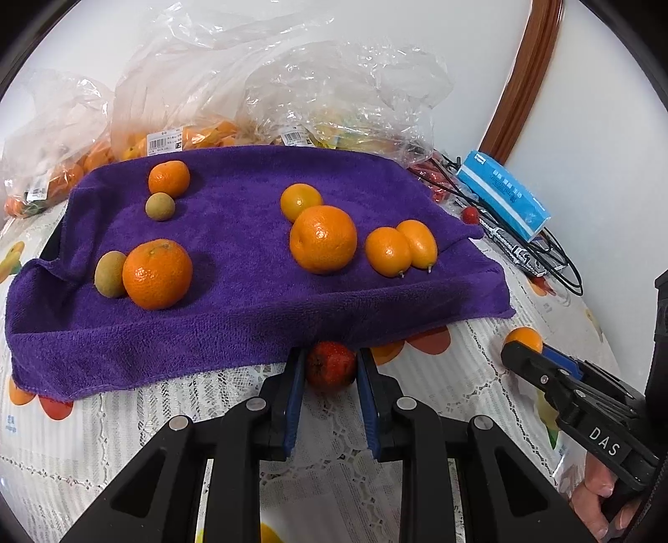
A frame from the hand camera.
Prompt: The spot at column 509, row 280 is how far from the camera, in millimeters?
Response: 229 mm

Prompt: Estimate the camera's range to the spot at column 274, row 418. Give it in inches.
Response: 2.8 in

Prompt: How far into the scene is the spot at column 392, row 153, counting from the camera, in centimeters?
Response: 26.7 cm

